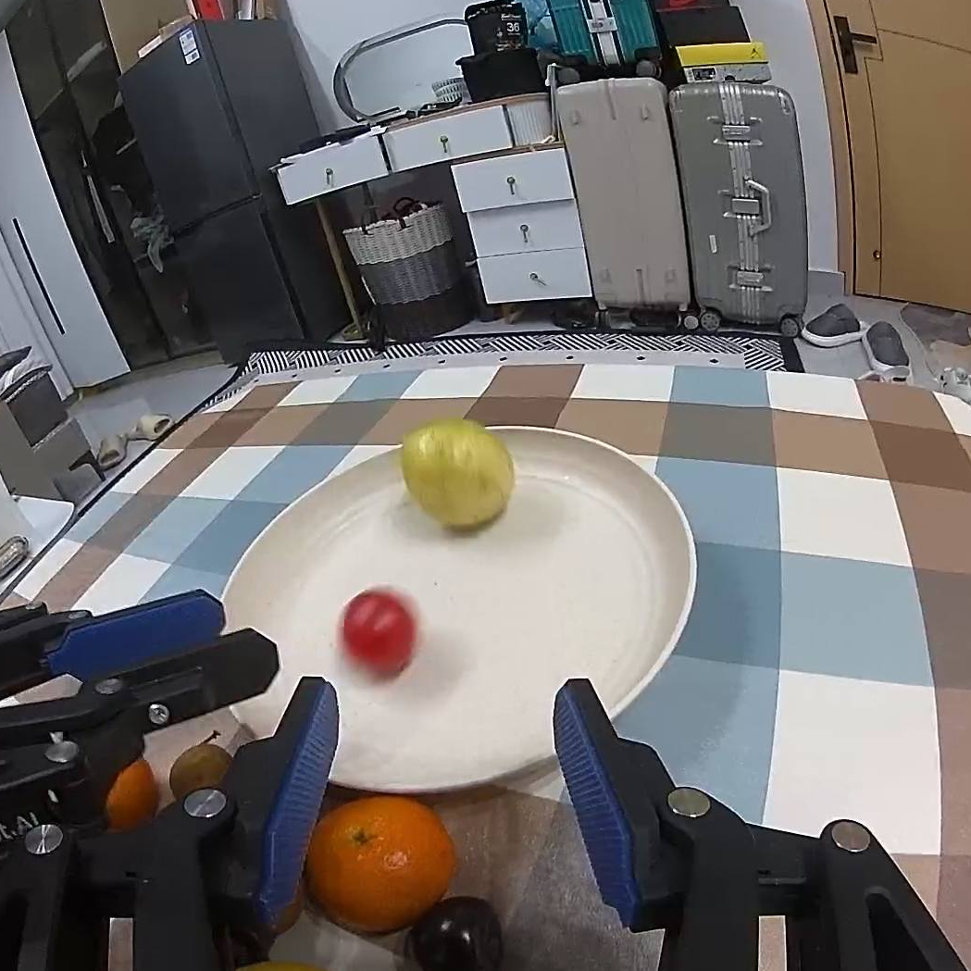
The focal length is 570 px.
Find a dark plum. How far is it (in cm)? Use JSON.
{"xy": [456, 939], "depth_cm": 12.6}
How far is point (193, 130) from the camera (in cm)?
155.9
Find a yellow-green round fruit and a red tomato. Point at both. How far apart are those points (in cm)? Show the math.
Yellow-green round fruit: pixel (458, 472), depth ≈ 26.0 cm
Red tomato: pixel (379, 629), depth ≈ 21.3 cm
Difference across the image ≈ 7.3 cm
Depth difference = 26.0 − 21.3 = 4.7 cm
Straight-line distance = √(difference across the image² + depth difference²) = √(7.3² + 4.7²) = 8.7 cm
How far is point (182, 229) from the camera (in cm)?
191.6
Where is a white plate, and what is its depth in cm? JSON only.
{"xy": [604, 583], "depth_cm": 23.4}
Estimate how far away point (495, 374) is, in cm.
43.1
